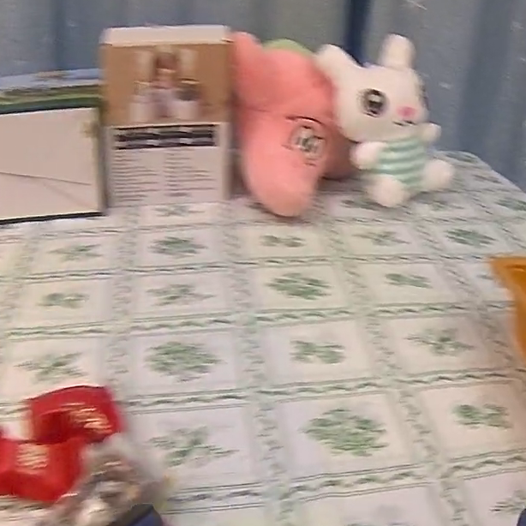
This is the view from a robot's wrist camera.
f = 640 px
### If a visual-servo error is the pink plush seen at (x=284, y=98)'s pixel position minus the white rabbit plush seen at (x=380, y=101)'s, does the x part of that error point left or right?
Left

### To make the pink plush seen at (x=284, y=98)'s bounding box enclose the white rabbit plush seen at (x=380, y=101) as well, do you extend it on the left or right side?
Right

